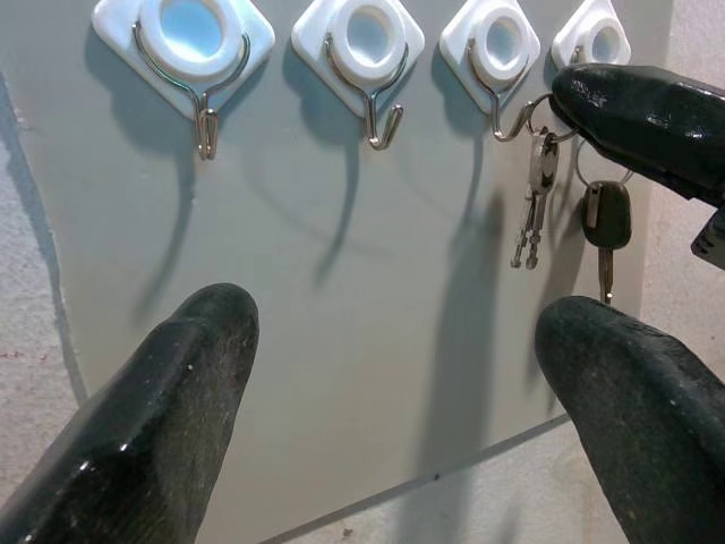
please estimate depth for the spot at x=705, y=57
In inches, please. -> Roughly 10.5in from the viewpoint.
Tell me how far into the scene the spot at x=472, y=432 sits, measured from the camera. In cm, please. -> 24.4cm from the camera.
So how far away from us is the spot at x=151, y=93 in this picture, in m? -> Close to 0.143m.
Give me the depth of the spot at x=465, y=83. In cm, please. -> Estimated at 19.0cm.
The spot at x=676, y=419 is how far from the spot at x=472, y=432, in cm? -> About 19.4cm apart.
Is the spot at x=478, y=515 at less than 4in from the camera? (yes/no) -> No
